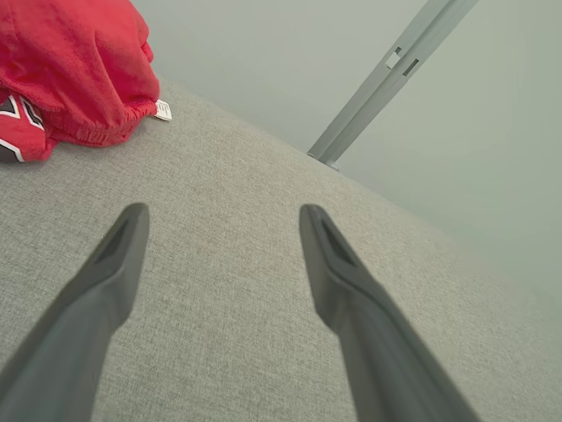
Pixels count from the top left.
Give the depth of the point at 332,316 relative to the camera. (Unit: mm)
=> 90
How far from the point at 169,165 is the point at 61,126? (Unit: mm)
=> 84
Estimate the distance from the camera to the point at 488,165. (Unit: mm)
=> 828
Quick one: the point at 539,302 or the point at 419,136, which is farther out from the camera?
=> point at 419,136
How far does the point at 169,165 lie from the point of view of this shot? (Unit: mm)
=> 276
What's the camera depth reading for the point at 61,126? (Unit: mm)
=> 213
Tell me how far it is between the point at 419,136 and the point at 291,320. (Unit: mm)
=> 630
